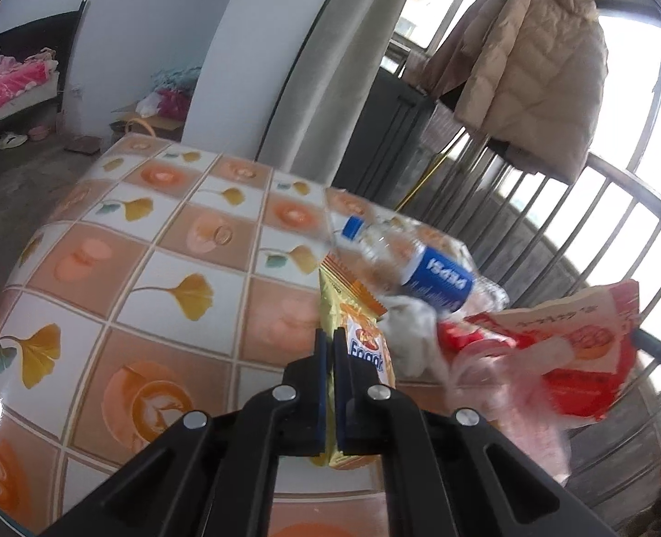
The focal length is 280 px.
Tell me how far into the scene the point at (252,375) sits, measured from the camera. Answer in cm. 18.3 cm
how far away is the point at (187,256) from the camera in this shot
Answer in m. 0.242 m
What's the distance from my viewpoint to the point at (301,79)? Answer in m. 0.721 m
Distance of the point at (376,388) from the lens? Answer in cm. 7.8 cm
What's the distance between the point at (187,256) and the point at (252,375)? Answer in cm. 13.2 cm
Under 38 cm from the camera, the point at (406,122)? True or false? False
